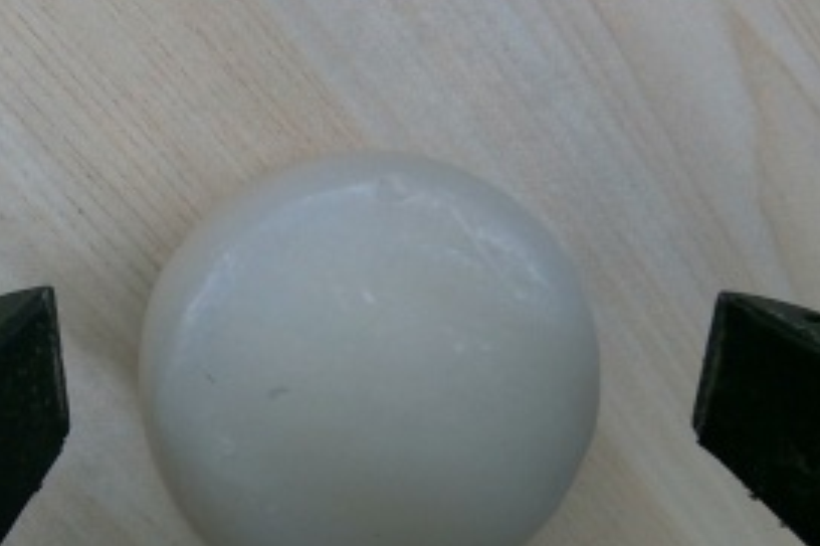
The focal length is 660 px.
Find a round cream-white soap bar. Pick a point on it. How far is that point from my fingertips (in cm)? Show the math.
Where the fingertips would meet: pixel (370, 306), depth ≈ 11.2 cm
Round cream-white soap bar: pixel (369, 351), depth ≈ 8.7 cm
Forward = object depth - fingertip depth = 8.7 - 11.2 = -2.5 cm
Right of the fingertips ≈ -0.2 cm
Down from the fingertips ≈ 0.5 cm
Distance = √(forward² + right² + down²) = √((-2.5)² + (-0.2)² + 0.5²) = 2.6 cm
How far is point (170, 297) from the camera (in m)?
0.091
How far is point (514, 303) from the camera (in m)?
0.090
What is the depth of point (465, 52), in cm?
11.9
